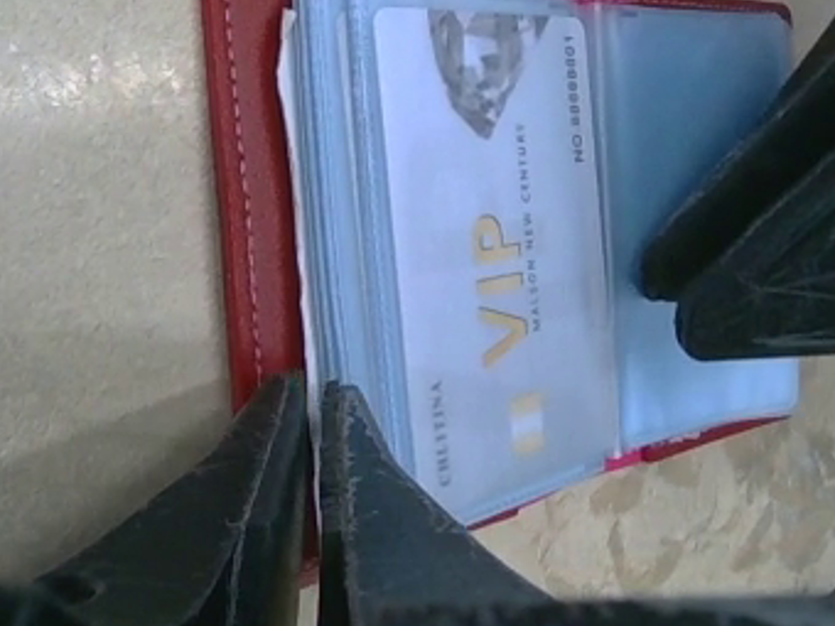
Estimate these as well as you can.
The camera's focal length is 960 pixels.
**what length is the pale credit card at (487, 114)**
Around 8.8 centimeters long.

